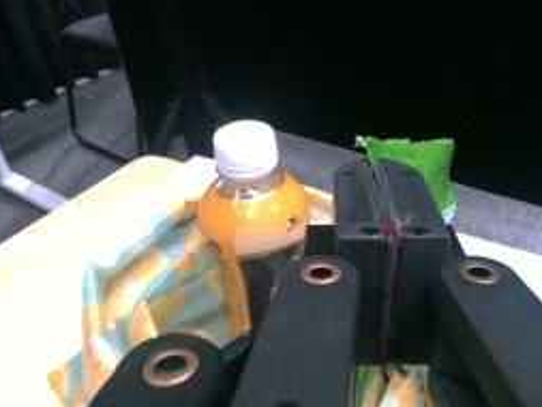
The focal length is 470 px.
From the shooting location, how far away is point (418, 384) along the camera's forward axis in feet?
0.90

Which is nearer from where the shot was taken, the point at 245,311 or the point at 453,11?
the point at 245,311

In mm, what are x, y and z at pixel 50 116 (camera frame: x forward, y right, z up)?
(2125, -942, 378)

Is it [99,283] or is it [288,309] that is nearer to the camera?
[288,309]

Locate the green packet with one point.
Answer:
(435, 163)

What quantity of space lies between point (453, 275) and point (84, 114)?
2249 millimetres

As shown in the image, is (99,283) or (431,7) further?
(431,7)

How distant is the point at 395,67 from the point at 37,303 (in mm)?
1008

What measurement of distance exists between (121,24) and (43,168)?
707mm

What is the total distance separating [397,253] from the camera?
7.9cm

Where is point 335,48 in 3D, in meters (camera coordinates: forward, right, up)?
(1.230, 0.175, 0.420)

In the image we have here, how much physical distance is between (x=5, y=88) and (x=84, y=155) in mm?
601

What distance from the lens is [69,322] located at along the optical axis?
37.1 centimetres

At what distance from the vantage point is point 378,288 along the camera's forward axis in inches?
3.20

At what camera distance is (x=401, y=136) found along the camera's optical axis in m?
1.25

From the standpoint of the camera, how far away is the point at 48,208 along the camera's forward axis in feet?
5.00

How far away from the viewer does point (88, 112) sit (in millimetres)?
2133

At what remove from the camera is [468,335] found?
0.06m
